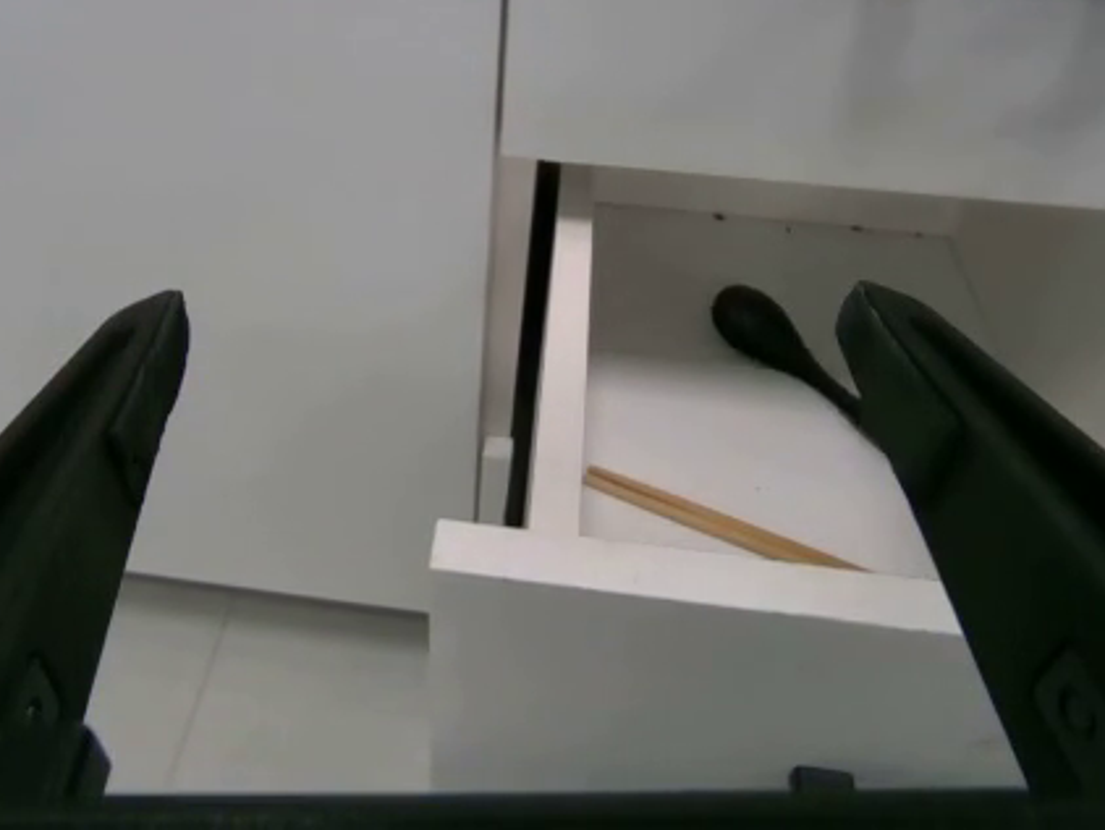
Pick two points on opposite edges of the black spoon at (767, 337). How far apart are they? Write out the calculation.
Actual size ≈ 11.5 cm
Endpoints: (721, 291), (851, 421)
Size in pixels = sqrt((851 - 721)^2 + (421 - 291)^2) = 184 px
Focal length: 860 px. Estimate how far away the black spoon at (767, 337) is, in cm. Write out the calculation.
Depth = focal length * actual size / size in pixels = 860 * 11.5 / 184 = 53.8 cm
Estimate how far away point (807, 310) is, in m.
0.60
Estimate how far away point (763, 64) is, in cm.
36.3
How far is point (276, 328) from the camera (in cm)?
49.7
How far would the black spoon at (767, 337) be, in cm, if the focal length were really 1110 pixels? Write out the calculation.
Depth = focal length * actual size / size in pixels = 1110 * 11.5 / 184 = 69.4 cm
